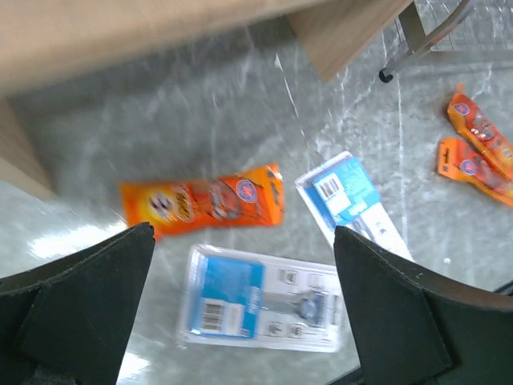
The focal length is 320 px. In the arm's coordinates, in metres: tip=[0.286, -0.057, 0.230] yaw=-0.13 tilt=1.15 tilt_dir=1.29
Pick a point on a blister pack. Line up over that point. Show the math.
Blister pack: pixel (260, 301)
Where the gripper would land: (189, 254)
Offset right in the picture ≈ 0.079 m
Offset up in the picture ≈ -0.049 m
Picture right, in the arm's axes = (cos(yaw), sin(yaw)) = (cos(-0.13), sin(-0.13)) = (0.992, -0.130)
Picture up, in the arm's axes = (-sin(yaw), cos(yaw)) = (0.130, 0.992)
Move = offset right × picture right + offset up × picture up = 0.079 × (0.992, -0.130) + (-0.049) × (0.130, 0.992) = (0.072, -0.059) m
New position = tip + move = (0.286, -0.057) + (0.072, -0.059) = (0.358, -0.116) m
Length of the move = √(0.072² + (-0.059)²) = 0.093 m
Already lined up (within 0.02 m)? 0.093 ≥ 0.02, so no
